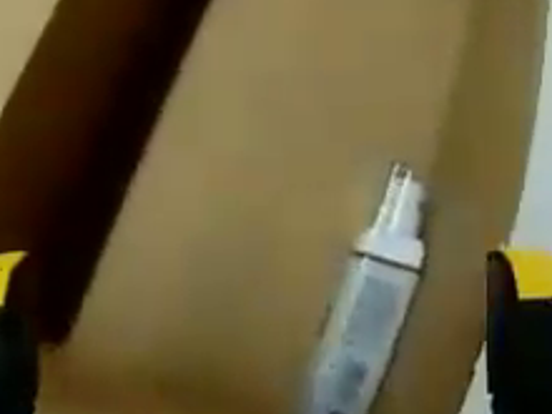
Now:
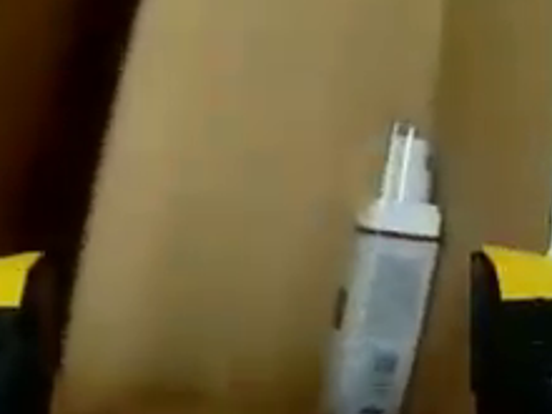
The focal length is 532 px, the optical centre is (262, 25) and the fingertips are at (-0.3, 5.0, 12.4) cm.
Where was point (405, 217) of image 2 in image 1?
[393, 247]
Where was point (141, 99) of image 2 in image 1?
[179, 122]
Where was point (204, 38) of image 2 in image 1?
[242, 77]
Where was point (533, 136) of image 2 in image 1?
[504, 197]
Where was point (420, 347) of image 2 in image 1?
[390, 363]
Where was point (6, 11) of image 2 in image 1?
[76, 41]
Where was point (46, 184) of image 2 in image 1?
[85, 184]
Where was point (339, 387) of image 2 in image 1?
[313, 390]
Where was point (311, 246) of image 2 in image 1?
[309, 262]
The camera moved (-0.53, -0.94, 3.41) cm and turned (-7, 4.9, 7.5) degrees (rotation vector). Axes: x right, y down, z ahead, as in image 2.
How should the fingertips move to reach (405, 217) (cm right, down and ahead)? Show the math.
Match in image 1: (393, 247)
Lens distortion: too large to triangulate
Estimated depth ≈ 16.6 cm
Right of the camera ≈ 4.8 cm
Down from the camera ≈ 6.5 cm
Offset = (right, down, depth) - fingertips = (4.8, 6.5, 16.6) - (-0.3, 5.0, 12.4) = (5.1, 1.5, 4.2) cm
Between the fingers? no
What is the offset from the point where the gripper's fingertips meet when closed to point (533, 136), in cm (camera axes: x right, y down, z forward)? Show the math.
Match in image 1: (504, 197)
Lens distortion: noticeable, but triangulation still works here
Without the rotation = (504, 197) rotated by (7, -4.9, -7.5) degrees = (460, 95)
Shift in x = 460 - 533 = -73 px
Pixels from centre = 460 - 262 = 198 px
Depth = (focal length × move right - pixels from centre × move ahead) / shift = (532 × (-0.53) - 198 × 3.41) / (-73) = (-281.96 - 675.18) / (-73) = -957.14 / (-73) = 13.1 cm
Right of the camera ≈ 7.5 cm
Down from the camera ≈ 3.1 cm
Offset = (right, down, depth) - fingertips = (7.5, 3.1, 13.1) - (-0.3, 5.0, 12.4) = (7.8, -1.9, 0.7) cm
Between the fingers? no
